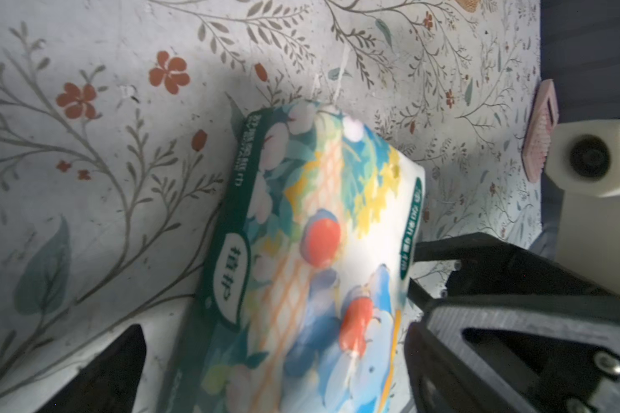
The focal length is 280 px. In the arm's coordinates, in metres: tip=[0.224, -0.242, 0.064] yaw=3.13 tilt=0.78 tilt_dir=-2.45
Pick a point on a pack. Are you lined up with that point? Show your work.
Pack: pixel (306, 249)
Spot straight below the gripper: (273, 336)
Offset right in the image ≈ 0.011 m
Offset up in the image ≈ 0.027 m
Image right, in the arm's axes = (cos(yaw), sin(yaw)) = (cos(3.13), sin(3.13)) = (-1.000, 0.012)
Image up, in the arm's axes = (-sin(yaw), cos(yaw)) = (-0.012, -1.000)
Move = offset right × image right + offset up × image up = 0.011 × (-1.000, 0.012) + 0.027 × (-0.012, -1.000) = (-0.011, -0.027) m
New position = tip + move = (0.224, -0.242) + (-0.011, -0.027) = (0.213, -0.269) m
Length of the move = √((-0.011)² + (-0.027)²) = 0.029 m
Lined up (within 0.02 m)? 0.029 ≥ 0.02, so no
